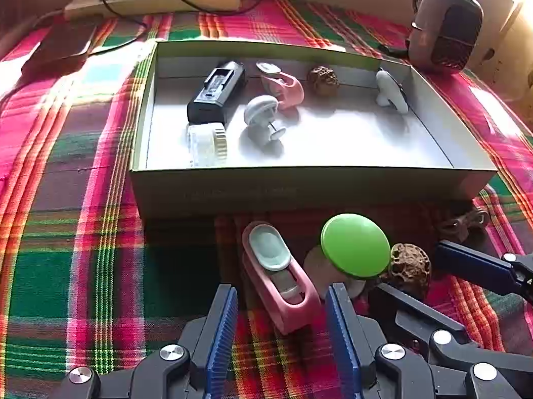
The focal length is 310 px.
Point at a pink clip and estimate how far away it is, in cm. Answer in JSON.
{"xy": [290, 315], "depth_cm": 12.0}
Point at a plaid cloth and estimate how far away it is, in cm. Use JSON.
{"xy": [23, 272], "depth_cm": 11.9}
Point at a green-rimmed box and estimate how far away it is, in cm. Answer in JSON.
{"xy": [346, 149], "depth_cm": 21.8}
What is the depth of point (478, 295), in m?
0.166
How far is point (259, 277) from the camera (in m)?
0.128
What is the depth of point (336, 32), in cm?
39.3
